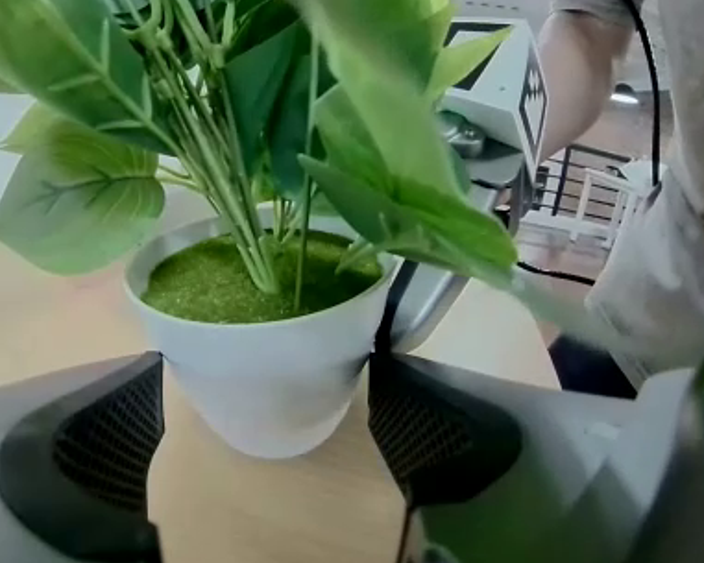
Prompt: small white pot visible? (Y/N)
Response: Y

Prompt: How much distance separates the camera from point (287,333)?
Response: approximately 6.4 cm

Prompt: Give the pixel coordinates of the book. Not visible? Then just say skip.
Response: skip

